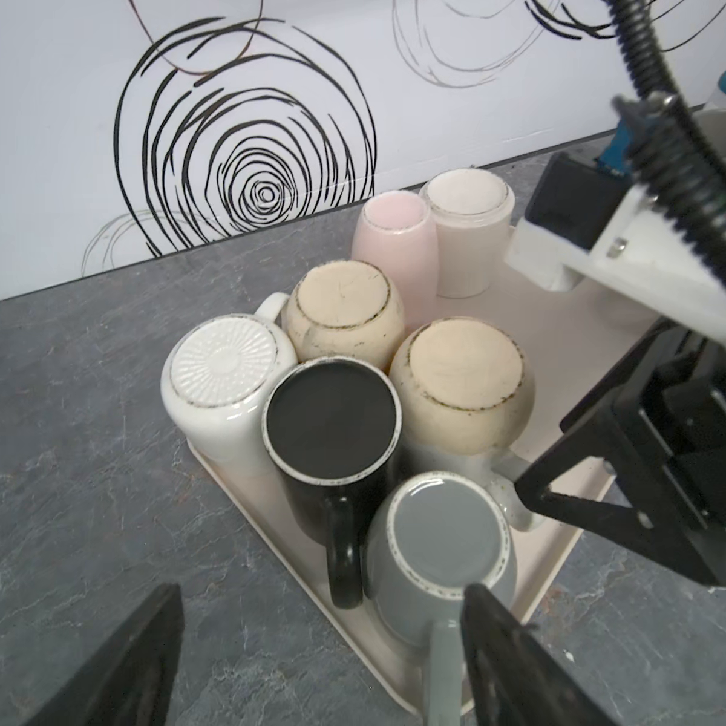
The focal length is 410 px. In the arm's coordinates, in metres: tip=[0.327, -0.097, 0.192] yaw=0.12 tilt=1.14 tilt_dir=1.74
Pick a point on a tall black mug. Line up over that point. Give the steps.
Tall black mug: at (331, 417)
Going straight down, the gripper lands at: (351, 673)
Offset right in the image ~ -0.001 m
Offset up in the image ~ 0.105 m
Image right, in the arm's axes = (cos(yaw), sin(yaw)) = (cos(0.12), sin(0.12)) = (0.993, 0.120)
Image up, in the arm's axes = (-sin(yaw), cos(yaw)) = (-0.120, 0.993)
Move = offset right * image right + offset up * image up = -0.001 * (0.993, 0.120) + 0.105 * (-0.120, 0.993) = (-0.014, 0.104) m
Goal = tip + move = (0.327, -0.097) + (-0.014, 0.104) = (0.313, 0.007) m
Distance to move = sqrt((-0.014)**2 + 0.104**2) = 0.105 m
Lined up already (within 0.02 m)? 0.105 >= 0.02, so no
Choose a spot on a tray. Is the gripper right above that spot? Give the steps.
Tray: at (569, 349)
Going straight down, the gripper lands at: (351, 673)
Offset right in the image ~ 0.201 m
Offset up in the image ~ 0.210 m
Image right, in the arm's axes = (cos(yaw), sin(yaw)) = (cos(0.12), sin(0.12)) = (0.993, 0.120)
Image up, in the arm's axes = (-sin(yaw), cos(yaw)) = (-0.120, 0.993)
Move = offset right * image right + offset up * image up = 0.201 * (0.993, 0.120) + 0.210 * (-0.120, 0.993) = (0.174, 0.233) m
Goal = tip + move = (0.327, -0.097) + (0.174, 0.233) = (0.501, 0.136) m
Distance to move = sqrt(0.174**2 + 0.233**2) = 0.291 m
Lined up (within 0.02 m)? 0.291 >= 0.02, so no
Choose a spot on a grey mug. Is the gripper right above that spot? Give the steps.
Grey mug: at (440, 533)
Going straight down, the gripper lands at: (351, 673)
Offset right in the image ~ 0.046 m
Offset up in the image ~ 0.041 m
Image right, in the arm's axes = (cos(yaw), sin(yaw)) = (cos(0.12), sin(0.12)) = (0.993, 0.120)
Image up, in the arm's axes = (-sin(yaw), cos(yaw)) = (-0.120, 0.993)
Move = offset right * image right + offset up * image up = 0.046 * (0.993, 0.120) + 0.041 * (-0.120, 0.993) = (0.041, 0.046) m
Goal = tip + move = (0.327, -0.097) + (0.041, 0.046) = (0.368, -0.051) m
Distance to move = sqrt(0.041**2 + 0.046**2) = 0.062 m
Lined up (within 0.02 m)? 0.062 >= 0.02, so no
